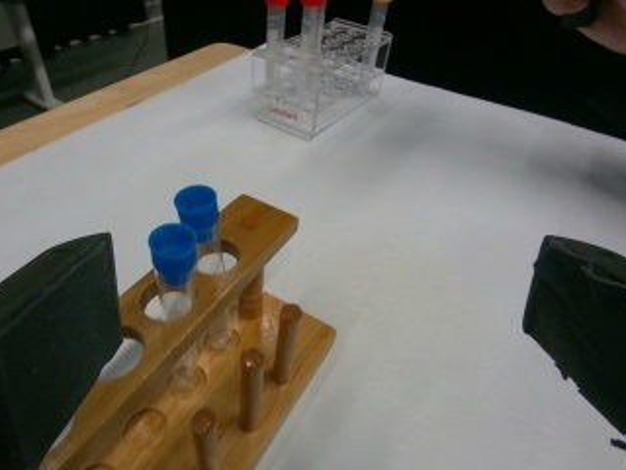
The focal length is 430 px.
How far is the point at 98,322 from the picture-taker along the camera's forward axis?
0.077m

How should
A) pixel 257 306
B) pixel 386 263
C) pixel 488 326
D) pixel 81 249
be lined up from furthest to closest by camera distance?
1. pixel 386 263
2. pixel 488 326
3. pixel 257 306
4. pixel 81 249

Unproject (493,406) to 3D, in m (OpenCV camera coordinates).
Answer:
(0.100, 0.095, 0.243)

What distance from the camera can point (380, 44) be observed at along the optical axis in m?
0.482

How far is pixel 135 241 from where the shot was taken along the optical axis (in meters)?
0.307

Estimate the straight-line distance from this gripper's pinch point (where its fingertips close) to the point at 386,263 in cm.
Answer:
21.2

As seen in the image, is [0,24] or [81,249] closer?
[81,249]

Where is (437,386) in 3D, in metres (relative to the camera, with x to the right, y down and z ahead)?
(0.071, 0.087, 0.248)

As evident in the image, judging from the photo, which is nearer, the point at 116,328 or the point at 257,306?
the point at 116,328

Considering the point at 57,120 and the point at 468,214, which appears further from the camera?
the point at 57,120

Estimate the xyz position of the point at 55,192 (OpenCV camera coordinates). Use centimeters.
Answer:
(-21.4, -3.5, 33.8)

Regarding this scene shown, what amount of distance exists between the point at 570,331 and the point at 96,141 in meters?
0.425

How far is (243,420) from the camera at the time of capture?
195mm

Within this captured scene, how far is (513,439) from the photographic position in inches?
9.08

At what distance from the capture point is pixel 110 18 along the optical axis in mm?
2223

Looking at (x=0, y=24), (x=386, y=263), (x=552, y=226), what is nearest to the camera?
(x=386, y=263)

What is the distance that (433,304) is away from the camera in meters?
0.294

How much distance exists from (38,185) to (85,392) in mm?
336

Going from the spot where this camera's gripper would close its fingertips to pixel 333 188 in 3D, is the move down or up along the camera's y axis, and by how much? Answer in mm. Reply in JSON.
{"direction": "up", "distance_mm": 49}

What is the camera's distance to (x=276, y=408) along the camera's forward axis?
8.36 inches

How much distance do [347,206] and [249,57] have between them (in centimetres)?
34.5

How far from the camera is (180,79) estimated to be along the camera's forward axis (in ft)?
1.861

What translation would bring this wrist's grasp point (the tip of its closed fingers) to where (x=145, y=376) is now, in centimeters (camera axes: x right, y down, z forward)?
(-5.9, 4.1, 2.8)

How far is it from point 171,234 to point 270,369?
0.113 metres

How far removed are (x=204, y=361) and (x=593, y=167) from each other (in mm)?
435

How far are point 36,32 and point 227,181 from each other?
7.154ft

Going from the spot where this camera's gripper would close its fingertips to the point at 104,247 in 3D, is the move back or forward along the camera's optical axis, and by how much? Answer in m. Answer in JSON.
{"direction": "back", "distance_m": 0.036}
